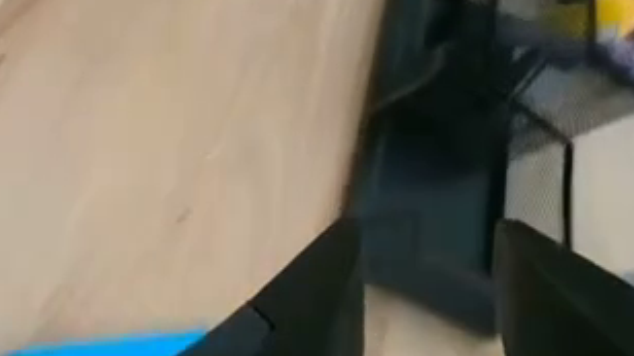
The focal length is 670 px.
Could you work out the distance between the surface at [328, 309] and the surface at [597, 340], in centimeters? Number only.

2.8

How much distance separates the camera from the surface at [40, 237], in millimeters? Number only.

225

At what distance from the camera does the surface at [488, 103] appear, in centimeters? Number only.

33.5

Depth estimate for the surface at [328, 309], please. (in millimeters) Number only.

73

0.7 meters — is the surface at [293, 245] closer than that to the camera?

Yes

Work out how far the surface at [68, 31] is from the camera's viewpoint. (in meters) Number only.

0.250

